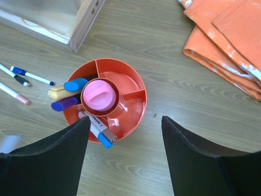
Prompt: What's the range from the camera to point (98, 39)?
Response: 39.8 centimeters

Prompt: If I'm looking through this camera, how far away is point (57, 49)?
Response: 39.7 centimeters

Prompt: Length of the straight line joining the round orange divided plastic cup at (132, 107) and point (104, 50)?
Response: 16.0 centimeters

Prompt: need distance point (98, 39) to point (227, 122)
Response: 36.2 centimeters

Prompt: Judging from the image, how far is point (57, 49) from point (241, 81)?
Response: 43.9 centimeters

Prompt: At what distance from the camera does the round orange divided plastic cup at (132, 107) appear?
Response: 34.5 centimeters

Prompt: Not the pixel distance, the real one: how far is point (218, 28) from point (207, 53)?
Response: 6.0 centimeters

